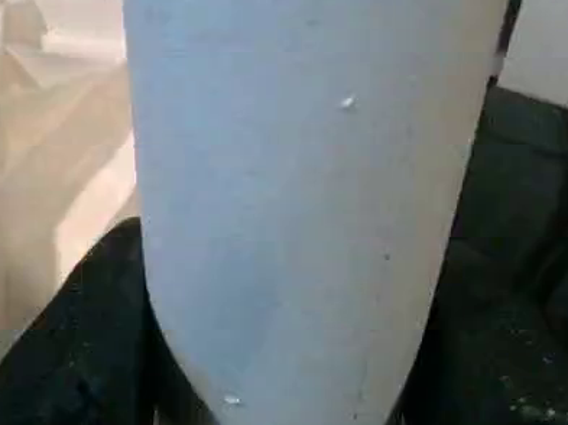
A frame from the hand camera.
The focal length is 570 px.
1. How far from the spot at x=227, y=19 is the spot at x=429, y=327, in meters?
0.05
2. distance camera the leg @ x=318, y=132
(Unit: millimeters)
56
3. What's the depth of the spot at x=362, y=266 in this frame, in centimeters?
7
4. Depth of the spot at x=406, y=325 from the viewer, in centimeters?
8
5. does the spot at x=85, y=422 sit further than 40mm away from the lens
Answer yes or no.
Yes
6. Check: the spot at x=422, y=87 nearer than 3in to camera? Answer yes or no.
Yes
